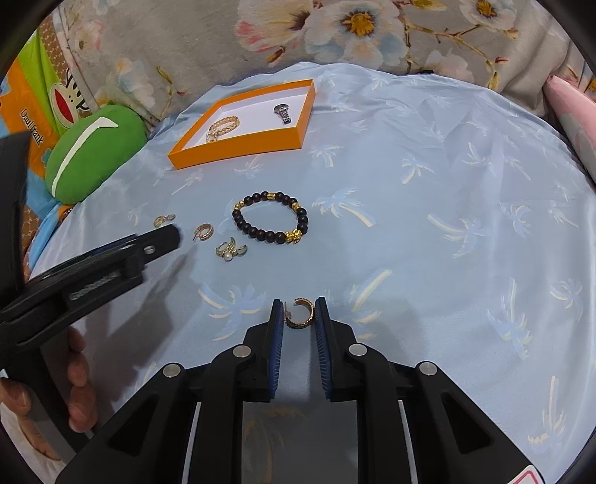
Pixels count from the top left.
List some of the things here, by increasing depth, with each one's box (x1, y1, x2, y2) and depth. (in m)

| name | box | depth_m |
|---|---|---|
| black bead bracelet | [232, 191, 308, 244] | 0.166 |
| orange box | [168, 79, 316, 169] | 0.320 |
| gold bracelet | [206, 116, 240, 143] | 0.343 |

